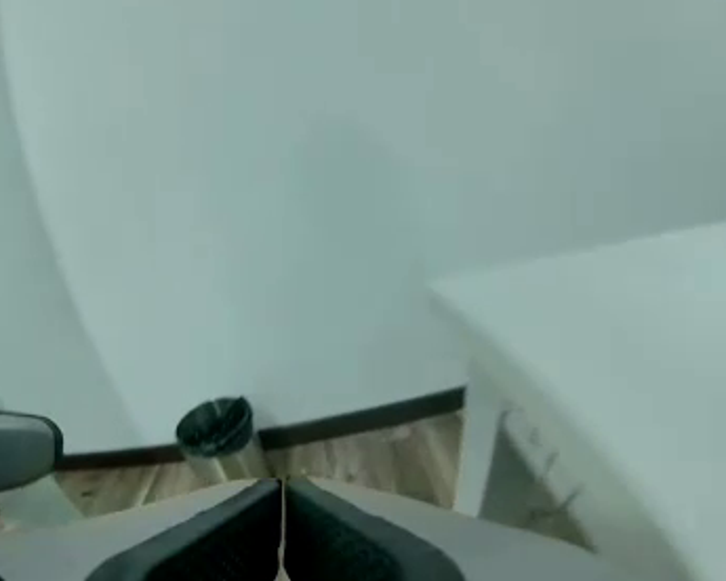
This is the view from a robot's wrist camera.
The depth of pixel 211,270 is 85.4 centimetres.
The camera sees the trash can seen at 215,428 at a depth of 88.5 centimetres.
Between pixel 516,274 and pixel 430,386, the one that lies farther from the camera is pixel 430,386.
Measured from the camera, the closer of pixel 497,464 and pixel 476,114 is pixel 497,464.
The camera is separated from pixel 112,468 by 92.9 centimetres.
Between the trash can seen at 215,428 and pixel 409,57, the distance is 124.6 centimetres.
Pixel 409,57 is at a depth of 79.8 centimetres.
